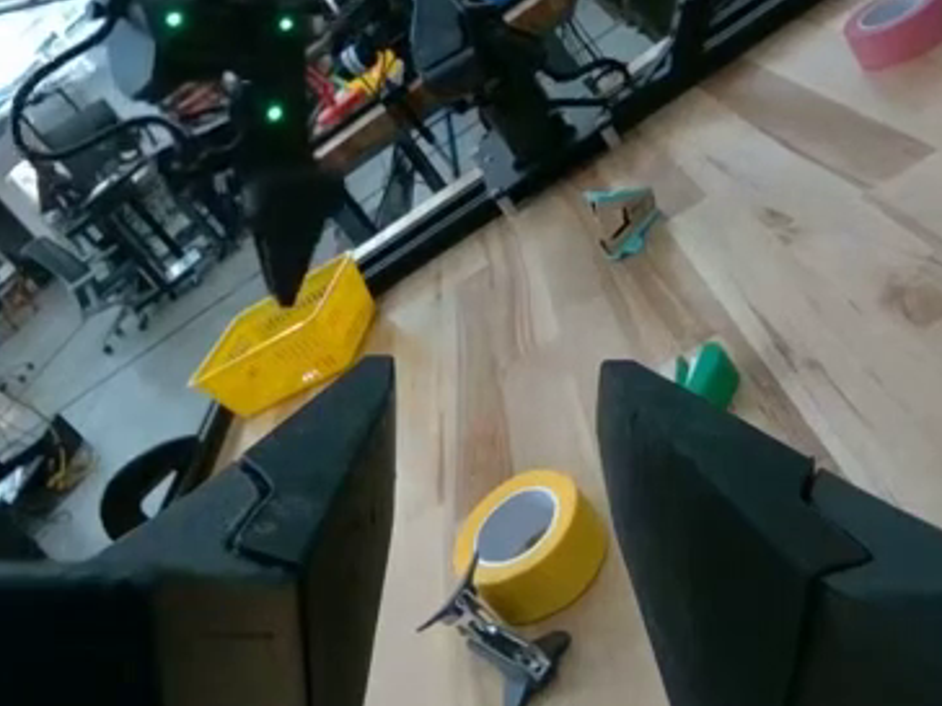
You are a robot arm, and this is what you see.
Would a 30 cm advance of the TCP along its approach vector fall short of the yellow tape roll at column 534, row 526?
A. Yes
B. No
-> B
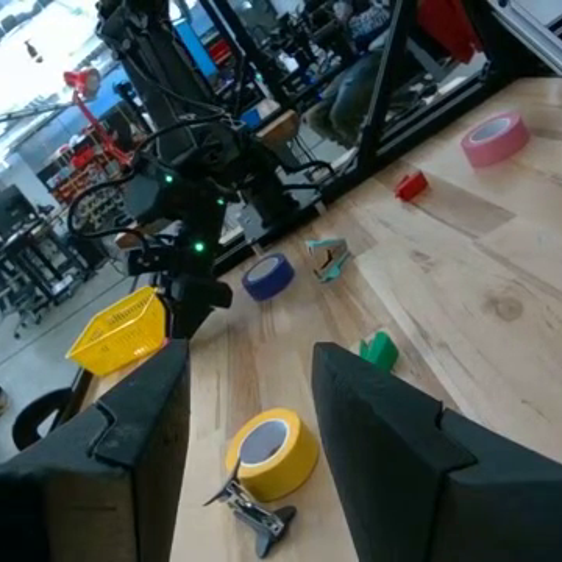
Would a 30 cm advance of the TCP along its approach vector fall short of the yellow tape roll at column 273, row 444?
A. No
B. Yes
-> A
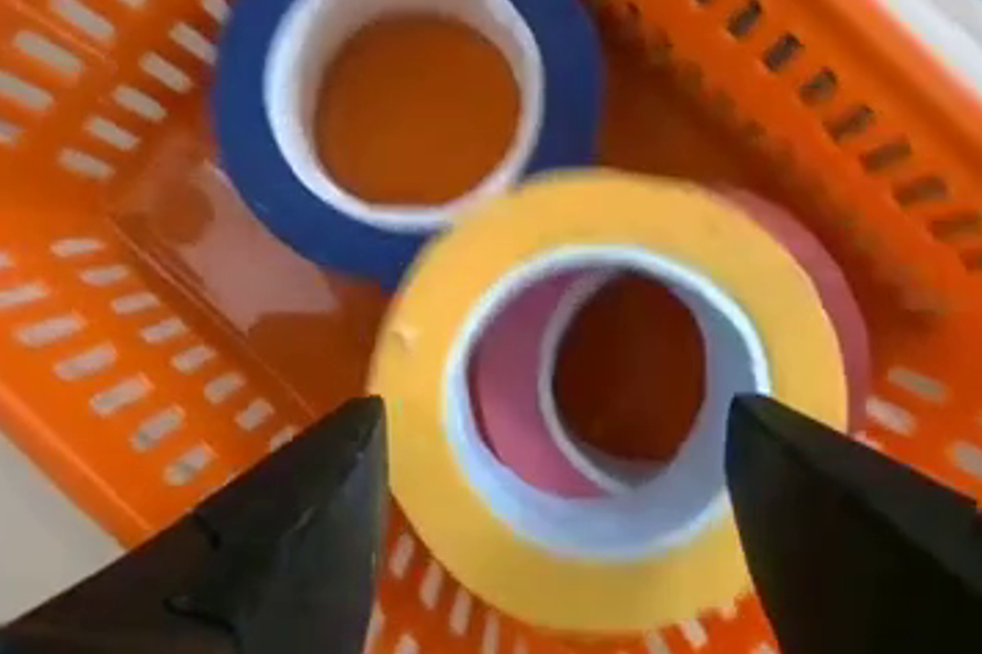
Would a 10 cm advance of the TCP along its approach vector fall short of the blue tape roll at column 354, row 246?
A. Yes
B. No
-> B
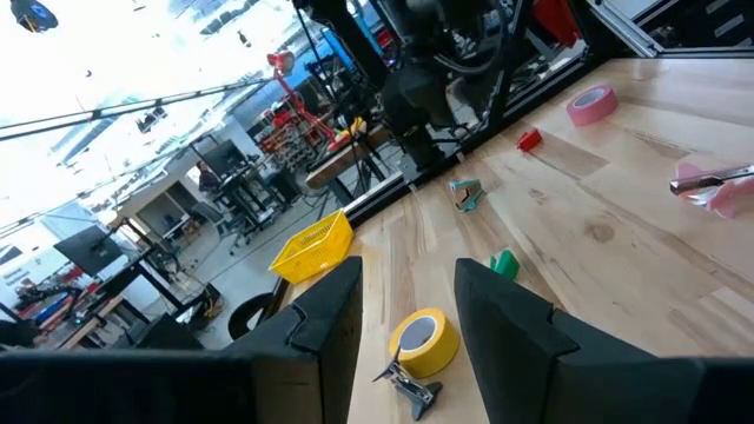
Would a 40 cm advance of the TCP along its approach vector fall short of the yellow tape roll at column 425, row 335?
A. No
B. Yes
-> A
